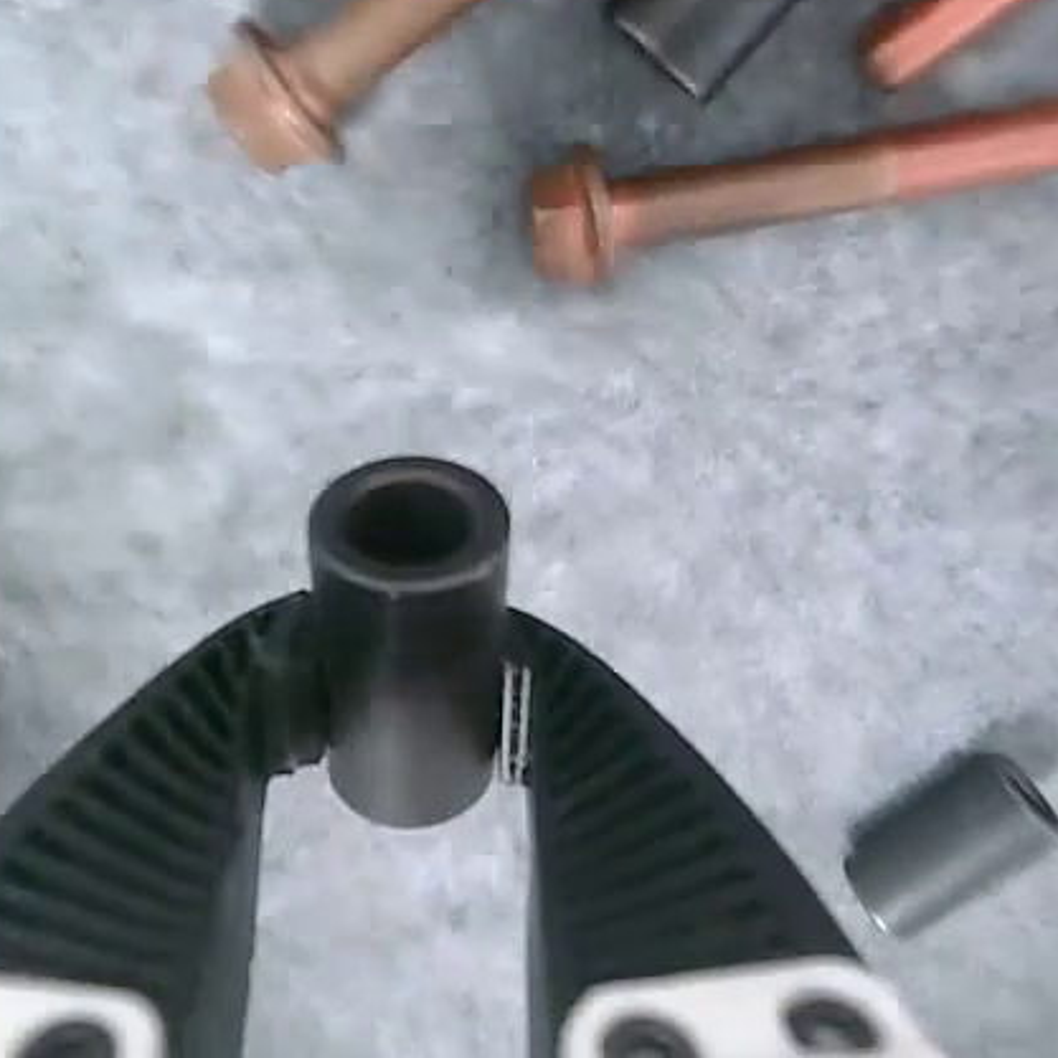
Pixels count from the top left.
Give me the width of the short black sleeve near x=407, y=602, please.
0.7 in
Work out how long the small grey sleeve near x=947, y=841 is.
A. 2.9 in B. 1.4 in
B
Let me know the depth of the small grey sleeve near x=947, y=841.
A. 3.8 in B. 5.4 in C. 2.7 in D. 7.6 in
D
